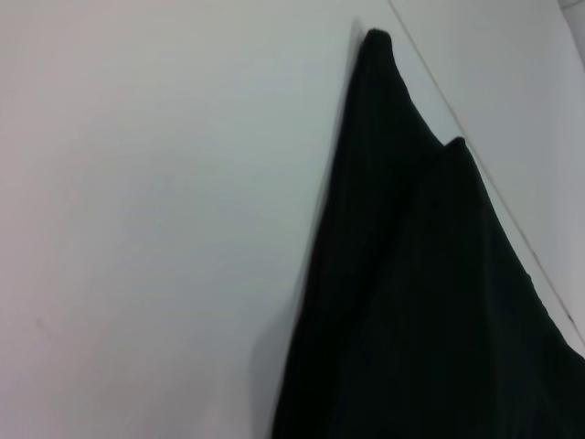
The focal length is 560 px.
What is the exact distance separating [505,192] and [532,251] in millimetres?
67

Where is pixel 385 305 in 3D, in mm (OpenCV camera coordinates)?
(40, 33, 224)

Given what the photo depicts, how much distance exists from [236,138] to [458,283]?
13.4cm

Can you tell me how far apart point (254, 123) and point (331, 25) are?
0.089 metres

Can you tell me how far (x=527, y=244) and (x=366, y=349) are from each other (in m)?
0.304

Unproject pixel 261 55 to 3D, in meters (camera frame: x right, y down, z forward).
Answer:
(-0.009, -0.063, 0.210)

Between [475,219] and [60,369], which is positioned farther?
[475,219]

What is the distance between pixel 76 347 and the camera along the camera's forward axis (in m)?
0.128

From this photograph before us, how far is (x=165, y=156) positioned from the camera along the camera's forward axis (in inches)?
6.34

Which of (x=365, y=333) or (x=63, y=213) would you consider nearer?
(x=63, y=213)

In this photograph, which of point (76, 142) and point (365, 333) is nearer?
point (76, 142)

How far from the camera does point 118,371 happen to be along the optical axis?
13.5 centimetres

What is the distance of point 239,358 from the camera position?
0.555 ft

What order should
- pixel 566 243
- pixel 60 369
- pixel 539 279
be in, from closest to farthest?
pixel 60 369
pixel 539 279
pixel 566 243

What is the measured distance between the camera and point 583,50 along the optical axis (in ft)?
3.028

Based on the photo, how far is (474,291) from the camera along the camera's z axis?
0.867 ft

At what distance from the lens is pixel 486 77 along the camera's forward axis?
1.481ft

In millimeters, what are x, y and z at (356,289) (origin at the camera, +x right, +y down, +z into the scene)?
(28, 26, 221)

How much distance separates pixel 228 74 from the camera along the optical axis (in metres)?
0.191

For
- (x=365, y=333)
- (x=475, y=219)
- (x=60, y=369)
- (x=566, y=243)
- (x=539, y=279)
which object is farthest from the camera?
(x=566, y=243)

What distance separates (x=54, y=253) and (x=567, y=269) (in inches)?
21.29

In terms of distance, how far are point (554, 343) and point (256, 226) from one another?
1.114ft

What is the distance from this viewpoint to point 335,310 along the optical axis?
20.9cm
